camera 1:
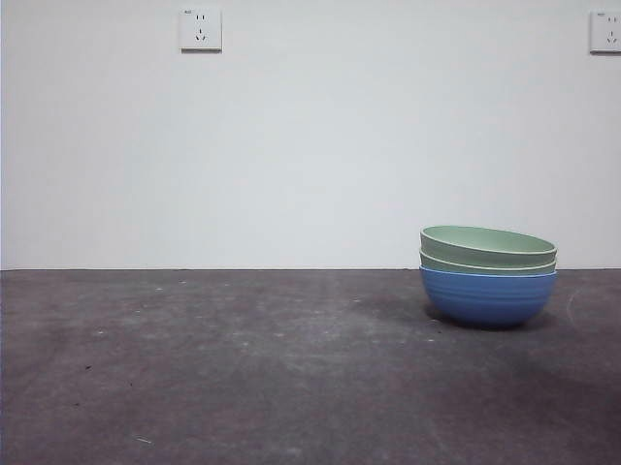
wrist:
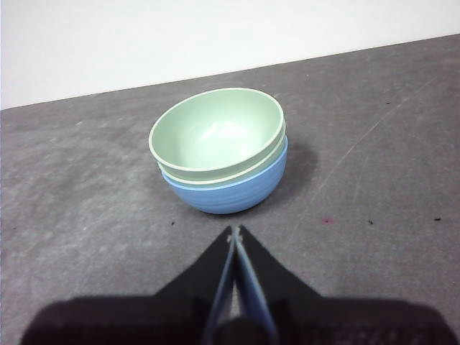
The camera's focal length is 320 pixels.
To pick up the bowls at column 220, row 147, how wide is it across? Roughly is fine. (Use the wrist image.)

123 millimeters

